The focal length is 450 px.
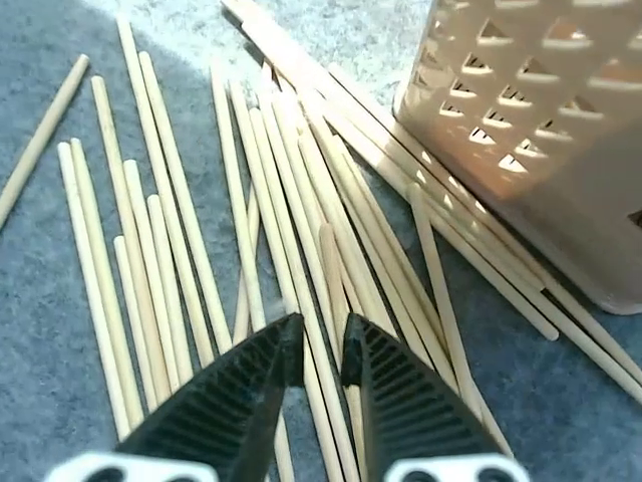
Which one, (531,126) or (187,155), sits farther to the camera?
(187,155)

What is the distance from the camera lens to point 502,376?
7.39 inches

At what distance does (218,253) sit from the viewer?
19.7 centimetres

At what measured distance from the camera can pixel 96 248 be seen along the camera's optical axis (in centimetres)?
18.9

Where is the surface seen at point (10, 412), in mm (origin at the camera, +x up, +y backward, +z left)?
(-69, -181, 130)

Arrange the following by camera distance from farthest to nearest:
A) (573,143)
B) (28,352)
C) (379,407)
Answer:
(28,352)
(573,143)
(379,407)

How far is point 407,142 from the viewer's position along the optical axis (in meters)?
0.20

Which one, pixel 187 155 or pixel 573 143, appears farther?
pixel 187 155

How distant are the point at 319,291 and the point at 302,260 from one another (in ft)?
0.05

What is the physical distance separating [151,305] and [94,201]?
0.171 ft

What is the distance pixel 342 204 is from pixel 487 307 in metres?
0.08

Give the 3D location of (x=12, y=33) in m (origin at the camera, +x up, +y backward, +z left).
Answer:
(0.099, -0.213, 0.152)

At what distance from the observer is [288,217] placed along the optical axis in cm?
19.7

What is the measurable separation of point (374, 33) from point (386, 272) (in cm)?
11.7

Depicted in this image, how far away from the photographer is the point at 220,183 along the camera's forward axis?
0.20 m

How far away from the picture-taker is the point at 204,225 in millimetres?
199

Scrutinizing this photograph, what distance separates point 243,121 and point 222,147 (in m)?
0.01

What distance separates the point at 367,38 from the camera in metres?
0.22

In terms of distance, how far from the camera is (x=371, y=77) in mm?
215

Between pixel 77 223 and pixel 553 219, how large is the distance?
0.635 feet

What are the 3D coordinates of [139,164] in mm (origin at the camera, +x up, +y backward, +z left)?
(35, -202, 86)

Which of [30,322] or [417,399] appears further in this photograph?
[30,322]

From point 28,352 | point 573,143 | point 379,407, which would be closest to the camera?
point 379,407
